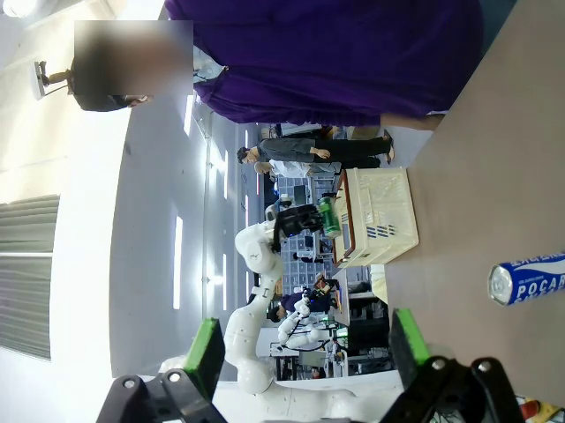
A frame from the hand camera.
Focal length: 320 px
[request] What's the difference between how far pixel 186,175 is and how far pixel 35,285 is from the camera? Answer in cm. A rough figure will do. Leave out the unit.
[reply] 126
[request] How far is pixel 490,252 from pixel 186,175? Answer in cm. A rough figure will do. Leave out the unit.
[reply] 308
[request] Find the real distance, not the image one, between pixel 35,285 and pixel 195,280. Answer in cm. A rough figure will do. Leave out the unit.
[reply] 165
[request] If you measured from the camera, how much farther would pixel 195,280 be than pixel 64,303? Answer in cm. A rough figure will do. Leave out the unit.
[reply] 136
[request] Is it more than 40 centimeters from the camera to pixel 490,252? Return a boolean.
[reply] True
